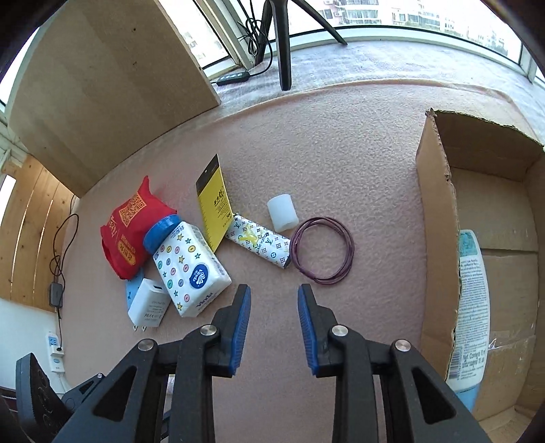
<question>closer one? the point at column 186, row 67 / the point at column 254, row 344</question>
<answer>the point at column 254, row 344</answer>
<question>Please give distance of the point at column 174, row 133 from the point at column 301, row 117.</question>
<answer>231 millimeters</answer>
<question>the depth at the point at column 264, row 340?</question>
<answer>157 millimeters</answer>
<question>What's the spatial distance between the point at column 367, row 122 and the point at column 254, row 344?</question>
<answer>244 millimeters</answer>
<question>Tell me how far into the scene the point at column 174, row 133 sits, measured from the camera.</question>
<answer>308 millimeters</answer>
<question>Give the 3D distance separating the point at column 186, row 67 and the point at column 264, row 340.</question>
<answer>366 millimeters</answer>
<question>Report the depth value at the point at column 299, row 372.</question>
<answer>140 millimeters</answer>
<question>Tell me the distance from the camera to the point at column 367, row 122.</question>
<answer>187 millimeters</answer>
